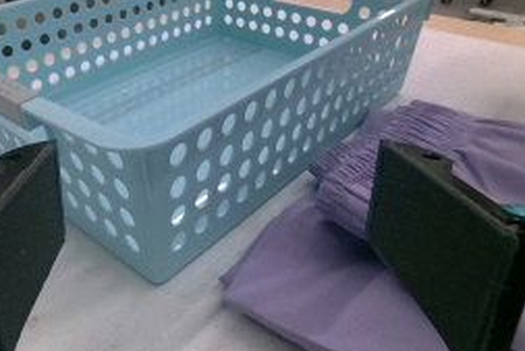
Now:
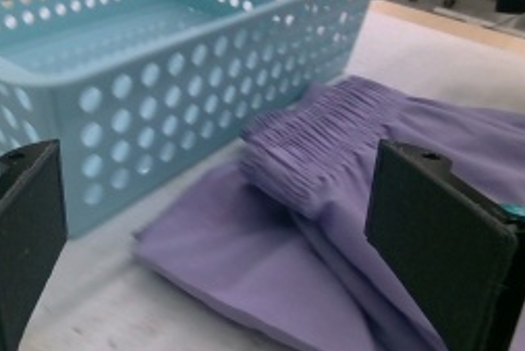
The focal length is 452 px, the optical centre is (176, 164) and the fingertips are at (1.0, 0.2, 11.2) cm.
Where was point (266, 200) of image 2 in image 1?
[347, 236]
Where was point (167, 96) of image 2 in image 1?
[243, 142]
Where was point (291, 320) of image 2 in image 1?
out of view
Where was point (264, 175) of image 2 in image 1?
[345, 212]
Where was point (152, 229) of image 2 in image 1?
[237, 272]
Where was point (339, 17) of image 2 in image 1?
[394, 43]
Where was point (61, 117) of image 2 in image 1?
[152, 175]
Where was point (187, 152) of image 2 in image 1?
[259, 190]
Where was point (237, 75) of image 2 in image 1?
[303, 112]
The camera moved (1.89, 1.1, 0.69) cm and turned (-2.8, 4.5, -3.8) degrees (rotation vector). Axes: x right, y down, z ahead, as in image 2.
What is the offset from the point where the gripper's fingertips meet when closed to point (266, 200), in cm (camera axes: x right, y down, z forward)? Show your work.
In image 1: (347, 236)
Lens distortion: small
Corrected for the turn = (347, 236) rotated by (2.8, -4.5, 3.8) degrees = (302, 222)
Shift in x = 302 - 266 = 36 px
Pixels from centre = 302 - 176 = 126 px
Depth = (focal length * move right - pixels from centre * move ahead) / shift = (452 * 1.89 - 126 * 0.69) / 36 = (854.28 - 86.94) / 36 = 767.34 / 36 = 21.3 cm
Right of the camera = (x - centre x) * depth / focal length = (266 - 176) * 21.3 / 452 = 4.2 cm
Down from the camera = (y - centre y) * depth / focal length = (200 - 164) * 21.3 / 452 = 1.7 cm
From the fingertips = (right, down, depth) - fingertips = (4.2, 1.7, 21.3) - (1.0, 0.2, 11.2) = (3.2, 1.5, 10.1) cm
Between the fingers? no
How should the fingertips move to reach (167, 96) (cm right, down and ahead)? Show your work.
In image 1: (243, 142)
Lens distortion: small
Corrected for the turn = (243, 142) rotated by (2.8, -4.5, 3.8) degrees = (209, 123)
Shift in x = 209 - 167 = 42 px
Pixels from centre = 209 - 176 = 33 px
Depth = (focal length * move right - pixels from centre * move ahead) / shift = (452 * 1.89 - 33 * 0.69) / 42 = (854.28 - 22.77) / 42 = 831.51 / 42 = 19.8 cm
Right of the camera = (x - centre x) * depth / focal length = (167 - 176) * 19.8 / 452 = -0.4 cm
Down from the camera = (y - centre y) * depth / focal length = (96 - 164) * 19.8 / 452 = -3.0 cm
From the fingertips = (right, down, depth) - fingertips = (-0.4, -3.0, 19.8) - (1.0, 0.2, 11.2) = (-1.4, -3.2, 8.6) cm
Between the fingers? no
